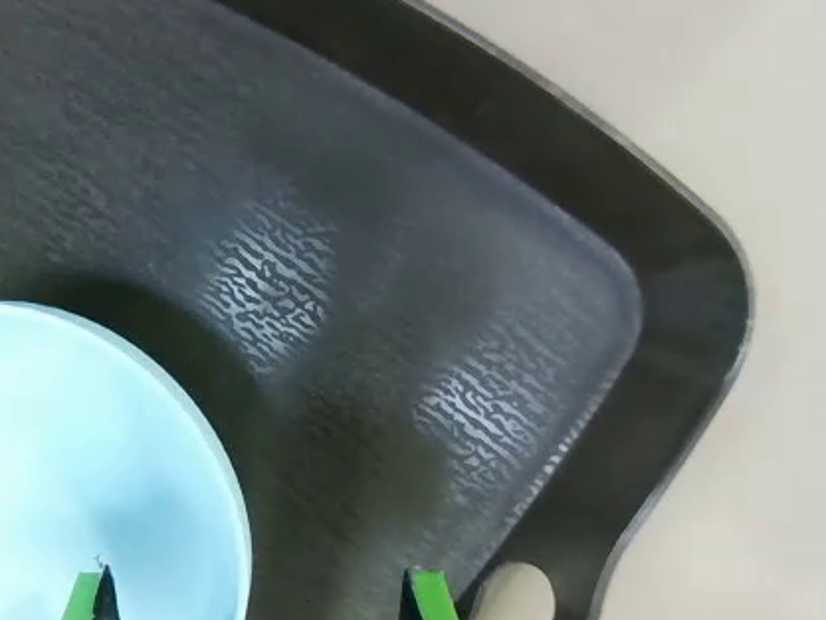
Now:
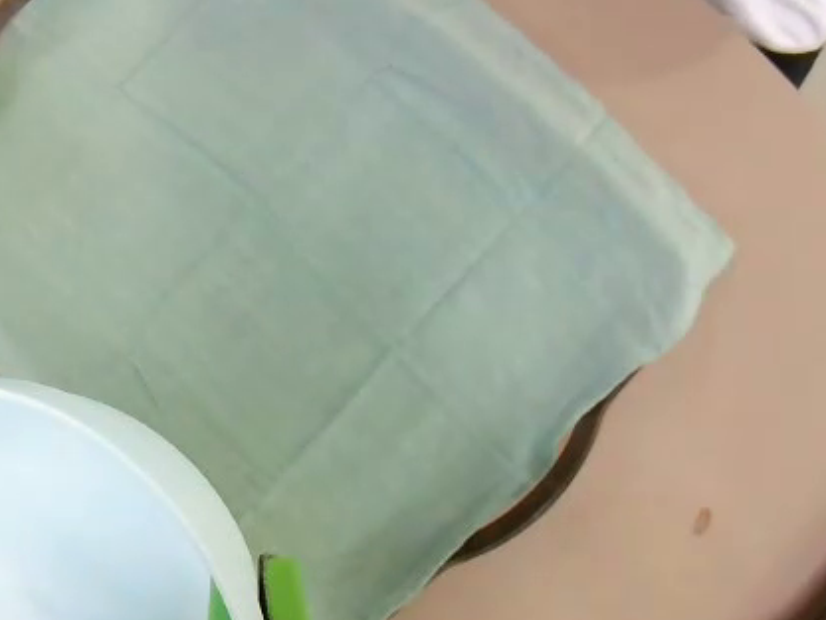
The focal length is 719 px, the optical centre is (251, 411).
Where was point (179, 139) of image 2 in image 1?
out of view
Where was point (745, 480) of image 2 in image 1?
out of view
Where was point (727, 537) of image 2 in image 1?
out of view
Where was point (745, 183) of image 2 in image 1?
[802, 57]
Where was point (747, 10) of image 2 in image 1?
out of view
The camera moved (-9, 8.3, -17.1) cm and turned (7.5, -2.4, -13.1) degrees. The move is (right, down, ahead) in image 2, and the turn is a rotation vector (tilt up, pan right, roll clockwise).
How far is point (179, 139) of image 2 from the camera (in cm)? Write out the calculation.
Same point in image 1: out of view, so can't triangulate
Estimated depth ≈ 38.4 cm
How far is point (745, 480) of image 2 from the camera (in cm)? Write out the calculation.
Same point in image 1: out of view, so can't triangulate
Estimated depth ≈ 33.6 cm
